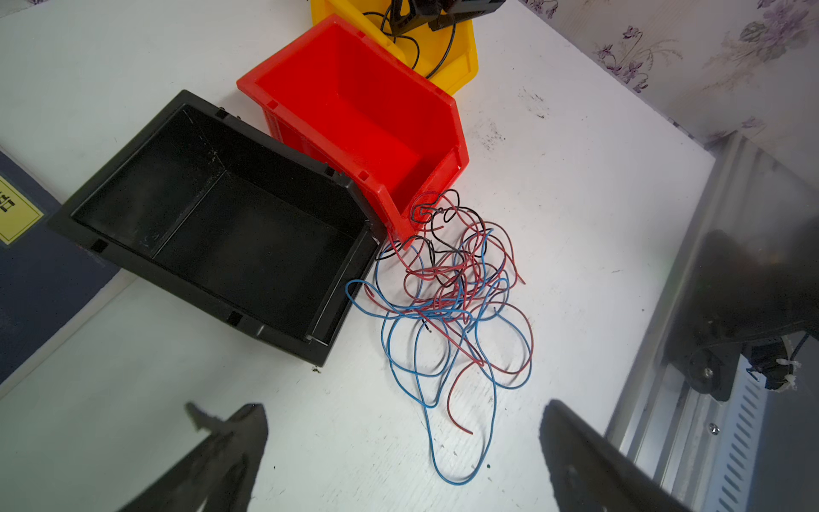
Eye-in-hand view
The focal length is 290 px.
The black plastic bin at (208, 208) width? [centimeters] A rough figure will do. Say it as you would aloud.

Twelve centimetres

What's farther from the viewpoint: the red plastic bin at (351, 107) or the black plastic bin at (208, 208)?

The red plastic bin

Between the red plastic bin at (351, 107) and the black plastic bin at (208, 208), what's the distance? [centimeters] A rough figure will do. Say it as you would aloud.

Eighteen centimetres

